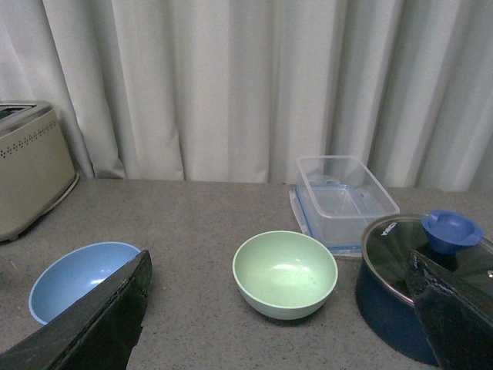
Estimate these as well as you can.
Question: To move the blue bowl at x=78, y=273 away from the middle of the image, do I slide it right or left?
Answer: Left.

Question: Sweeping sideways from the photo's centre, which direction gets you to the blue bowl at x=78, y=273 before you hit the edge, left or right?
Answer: Left.

